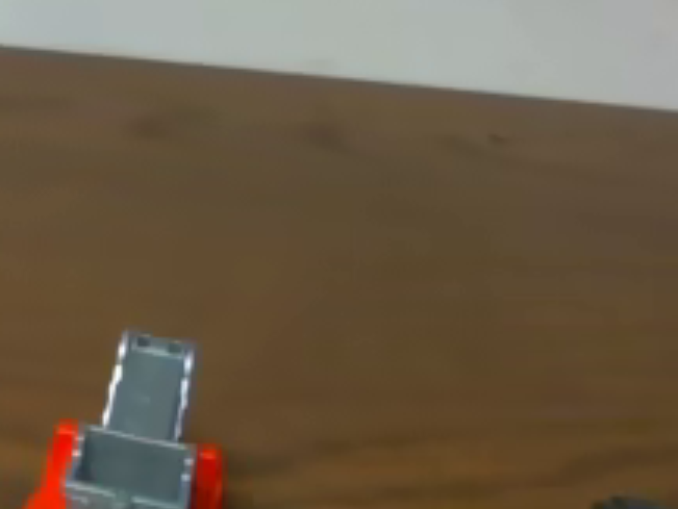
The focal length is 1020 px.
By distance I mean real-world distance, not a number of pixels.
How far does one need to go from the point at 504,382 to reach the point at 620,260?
0.122 metres

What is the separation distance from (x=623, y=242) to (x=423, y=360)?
15.6 centimetres

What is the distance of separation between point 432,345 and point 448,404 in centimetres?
3.4

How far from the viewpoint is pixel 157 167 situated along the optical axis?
1.625 feet

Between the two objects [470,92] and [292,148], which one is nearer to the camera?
[292,148]

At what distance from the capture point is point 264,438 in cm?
35.7

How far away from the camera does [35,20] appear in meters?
0.557

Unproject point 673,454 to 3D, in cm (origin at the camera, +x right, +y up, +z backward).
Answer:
(11.3, -7.0, -40.0)

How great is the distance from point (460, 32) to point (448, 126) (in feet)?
0.188

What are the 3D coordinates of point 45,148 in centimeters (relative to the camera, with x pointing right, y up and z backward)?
(-14.6, 5.3, -49.1)

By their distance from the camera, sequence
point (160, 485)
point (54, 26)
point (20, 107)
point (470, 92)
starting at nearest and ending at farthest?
1. point (160, 485)
2. point (20, 107)
3. point (54, 26)
4. point (470, 92)

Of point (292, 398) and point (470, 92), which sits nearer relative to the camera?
point (292, 398)

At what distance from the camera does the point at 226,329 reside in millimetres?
404

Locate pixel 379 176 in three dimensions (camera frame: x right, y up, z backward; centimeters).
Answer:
(1.8, 4.0, -53.4)

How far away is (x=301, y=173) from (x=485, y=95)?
171 mm

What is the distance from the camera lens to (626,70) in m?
0.642

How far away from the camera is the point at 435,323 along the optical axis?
435mm

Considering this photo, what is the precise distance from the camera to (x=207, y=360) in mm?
385

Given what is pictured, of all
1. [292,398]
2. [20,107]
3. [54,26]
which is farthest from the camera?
[54,26]

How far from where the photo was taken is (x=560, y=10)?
0.612 meters

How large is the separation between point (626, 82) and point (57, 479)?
1.637 feet

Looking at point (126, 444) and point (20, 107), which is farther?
point (20, 107)

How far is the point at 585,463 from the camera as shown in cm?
38.4
